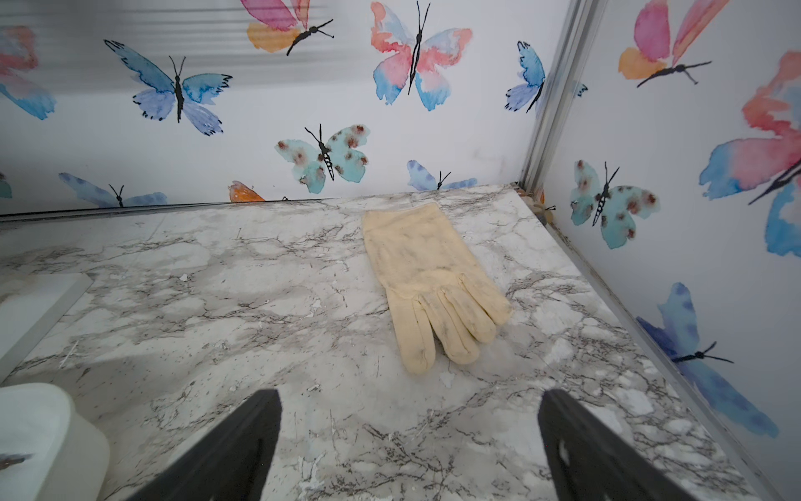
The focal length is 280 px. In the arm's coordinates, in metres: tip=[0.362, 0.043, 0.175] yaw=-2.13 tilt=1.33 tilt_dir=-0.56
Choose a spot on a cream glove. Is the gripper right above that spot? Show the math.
Cream glove: at (428, 277)
Spot straight below the gripper: below the image
Gap right in the image ≈ 0.032 m
Gap up in the image ≈ 0.198 m
Image right, in the arm's axes = (cos(yaw), sin(yaw)) = (cos(-2.13), sin(-2.13)) = (-0.531, -0.848)
Image up, in the arm's axes = (-sin(yaw), cos(yaw)) = (0.848, -0.531)
Move = gap right × image right + gap up × image up = 0.032 × (-0.531, -0.848) + 0.198 × (0.848, -0.531) = (0.151, -0.132) m
Goal = tip + move = (0.362, 0.043) + (0.151, -0.132) = (0.513, -0.089) m
Length of the move = √(0.151² + (-0.132)²) = 0.201 m
Lined up (within 0.02 m)? 0.201 ≥ 0.02, so no
